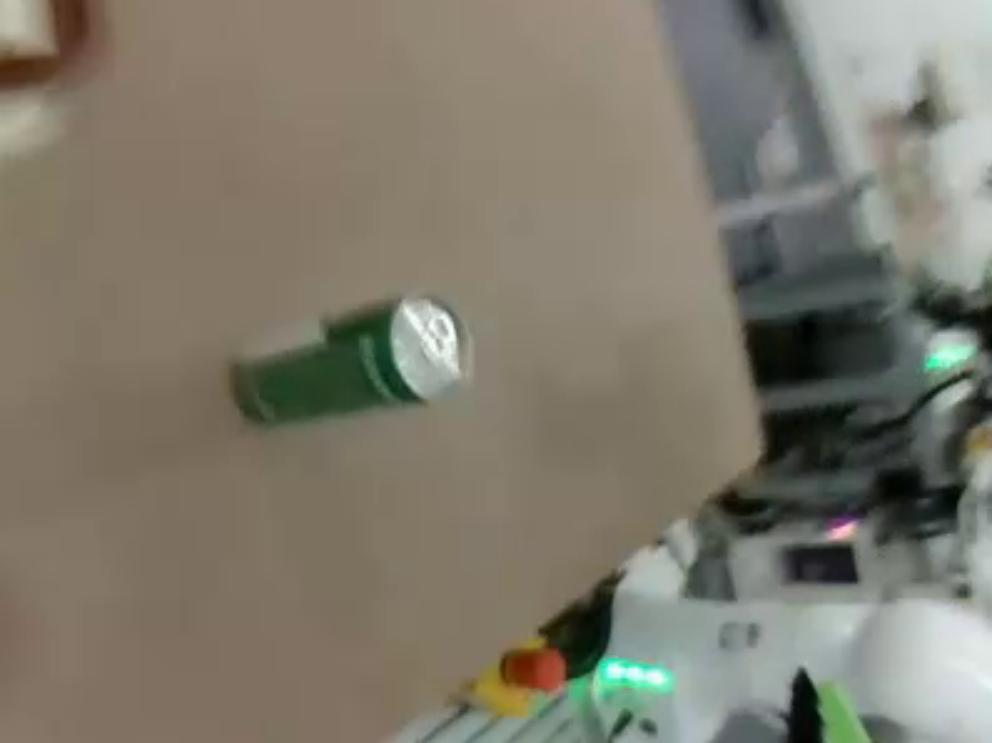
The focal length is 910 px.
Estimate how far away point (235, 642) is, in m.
0.47
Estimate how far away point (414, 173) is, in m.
0.59
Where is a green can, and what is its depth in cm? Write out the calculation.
Position in the image: (402, 352)
Opposite edges: (339, 317), (362, 411)
Size in pixels = sqrt((362 - 339)**2 + (411 - 317)**2) = 97 px
Real size ~ 4.6 cm
Distance = focal length * real size / size in pixels = 910 * 4.6 / 97 = 43.2 cm
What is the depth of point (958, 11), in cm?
322.5
